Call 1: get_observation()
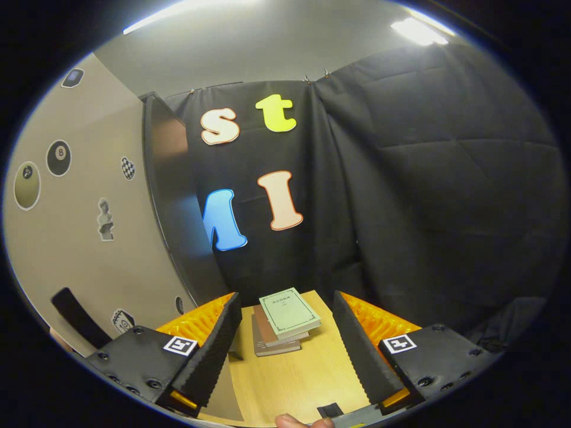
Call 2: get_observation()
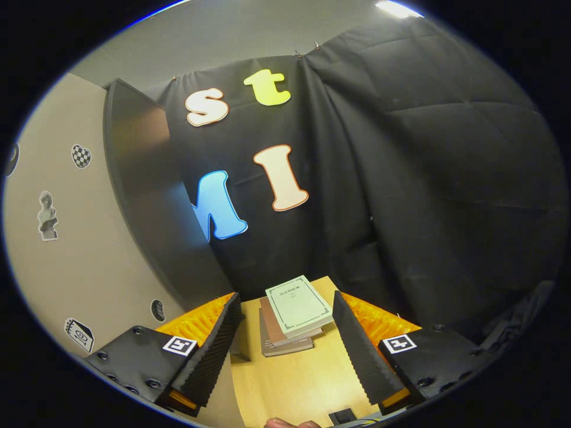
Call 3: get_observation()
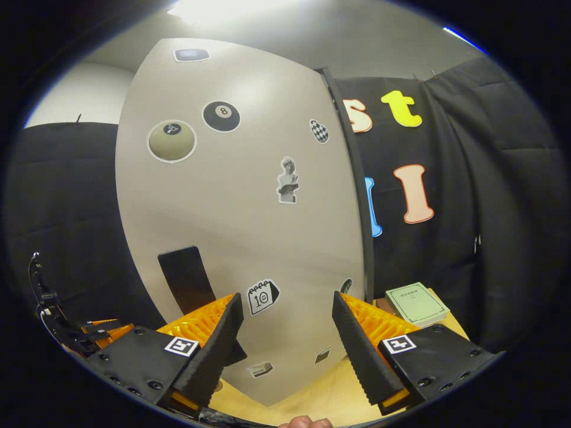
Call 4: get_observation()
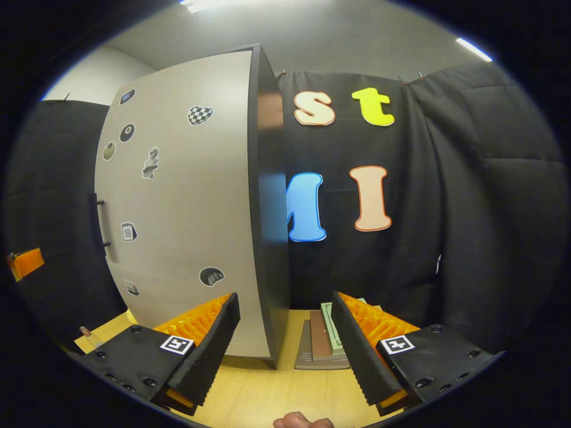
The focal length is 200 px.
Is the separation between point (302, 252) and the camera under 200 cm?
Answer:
Yes.
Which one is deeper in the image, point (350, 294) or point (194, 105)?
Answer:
Point (350, 294).
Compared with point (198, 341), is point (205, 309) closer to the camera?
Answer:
No.
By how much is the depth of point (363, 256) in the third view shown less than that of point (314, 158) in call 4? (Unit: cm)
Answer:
42.0 cm.
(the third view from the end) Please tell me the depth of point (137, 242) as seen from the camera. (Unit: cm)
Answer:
Roughly 24.9 cm.
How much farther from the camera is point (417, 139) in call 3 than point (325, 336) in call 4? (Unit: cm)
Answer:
28.4 cm.
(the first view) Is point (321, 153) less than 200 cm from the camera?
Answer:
Yes.
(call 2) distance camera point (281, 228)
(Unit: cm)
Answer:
Roughly 83.9 cm.
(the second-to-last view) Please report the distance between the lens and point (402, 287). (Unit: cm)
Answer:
Roughly 62.9 cm.
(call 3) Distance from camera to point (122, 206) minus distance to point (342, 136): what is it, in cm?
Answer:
Roughly -21.2 cm.
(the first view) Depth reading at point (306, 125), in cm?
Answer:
Roughly 92.3 cm.
